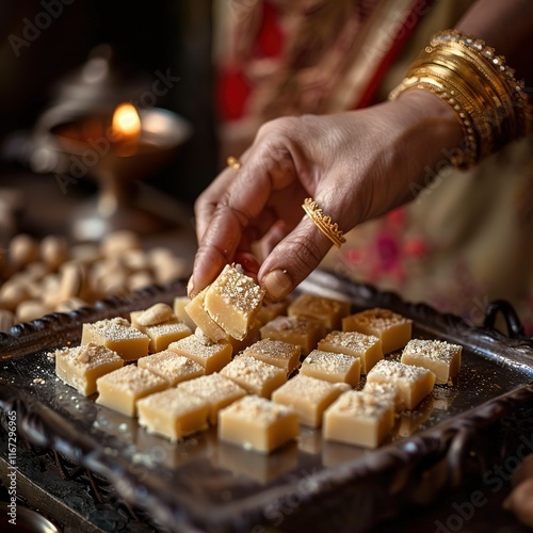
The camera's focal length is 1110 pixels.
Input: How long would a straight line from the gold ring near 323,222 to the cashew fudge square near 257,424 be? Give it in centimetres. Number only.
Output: 9.5
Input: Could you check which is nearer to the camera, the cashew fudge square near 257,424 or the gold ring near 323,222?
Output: cashew fudge square
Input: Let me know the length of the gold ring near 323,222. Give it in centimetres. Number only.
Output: 2.2
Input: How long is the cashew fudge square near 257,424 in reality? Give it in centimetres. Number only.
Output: 2.7
